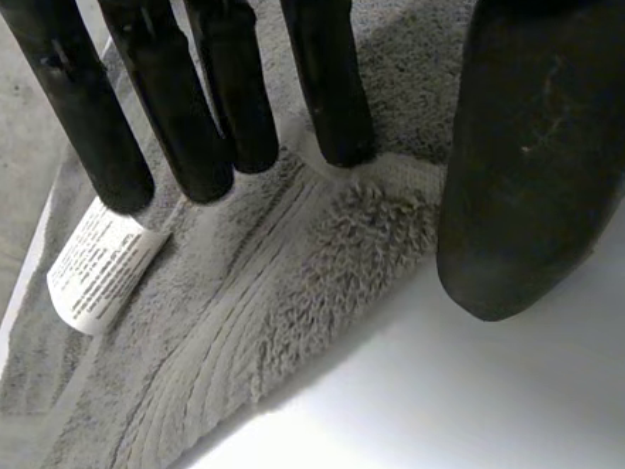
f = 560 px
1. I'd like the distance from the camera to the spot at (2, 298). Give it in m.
0.599
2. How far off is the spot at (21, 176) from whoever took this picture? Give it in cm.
65.0
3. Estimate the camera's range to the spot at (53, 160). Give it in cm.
67.9
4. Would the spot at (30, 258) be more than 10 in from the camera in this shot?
yes
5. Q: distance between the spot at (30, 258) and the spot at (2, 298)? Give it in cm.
5.1
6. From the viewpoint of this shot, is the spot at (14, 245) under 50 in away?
yes
